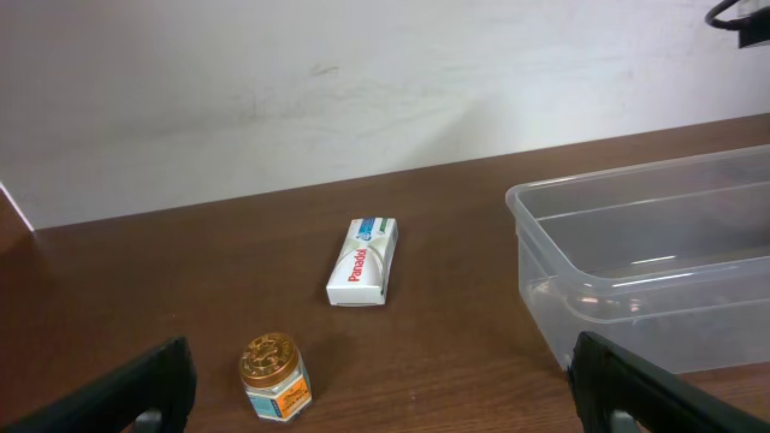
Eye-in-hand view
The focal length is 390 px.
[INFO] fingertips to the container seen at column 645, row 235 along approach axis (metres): 0.226
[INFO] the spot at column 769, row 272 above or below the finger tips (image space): above
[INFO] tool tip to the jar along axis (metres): 0.108
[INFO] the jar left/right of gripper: left
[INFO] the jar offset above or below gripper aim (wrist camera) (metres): 0.126 down
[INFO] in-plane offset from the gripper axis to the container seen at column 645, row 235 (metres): 0.226 right / 0.090 down
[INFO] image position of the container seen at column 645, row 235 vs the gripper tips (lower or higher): higher
